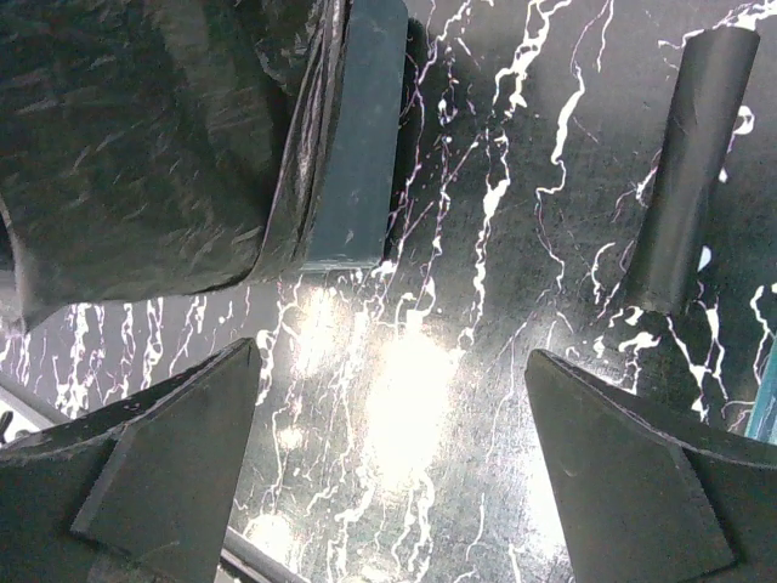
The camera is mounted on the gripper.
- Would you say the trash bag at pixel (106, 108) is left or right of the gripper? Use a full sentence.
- The trash bag at pixel (106, 108) lies to the gripper's left.
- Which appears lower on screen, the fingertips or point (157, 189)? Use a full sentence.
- The fingertips are lower in the photo.
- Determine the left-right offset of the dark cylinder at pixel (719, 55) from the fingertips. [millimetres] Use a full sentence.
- The side offset from the fingertips to the dark cylinder at pixel (719, 55) works out to 179 mm to the right.
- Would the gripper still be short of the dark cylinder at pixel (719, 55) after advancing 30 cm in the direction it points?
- No
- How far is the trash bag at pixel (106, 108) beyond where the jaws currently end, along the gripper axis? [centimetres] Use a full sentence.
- Ignoring sideways offset, the trash bag at pixel (106, 108) is ahead of the fingertips along the approach axis by 7.8 cm.
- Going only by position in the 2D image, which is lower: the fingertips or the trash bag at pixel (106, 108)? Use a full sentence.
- In the 2D image, the fingertips appear lower than the trash bag at pixel (106, 108).
